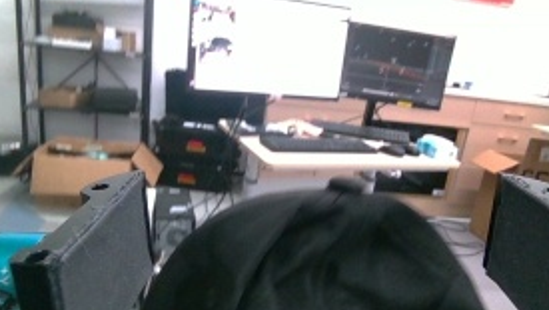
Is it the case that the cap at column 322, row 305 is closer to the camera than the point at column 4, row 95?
yep

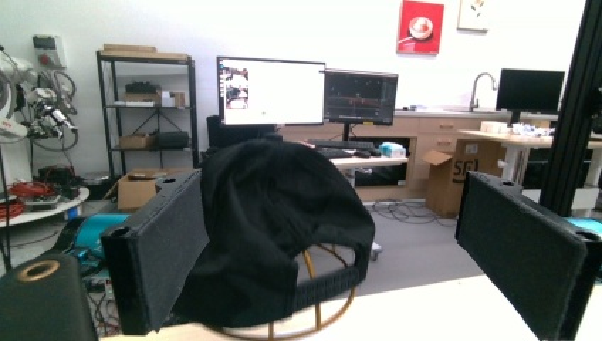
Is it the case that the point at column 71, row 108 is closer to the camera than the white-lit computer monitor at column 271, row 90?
nope

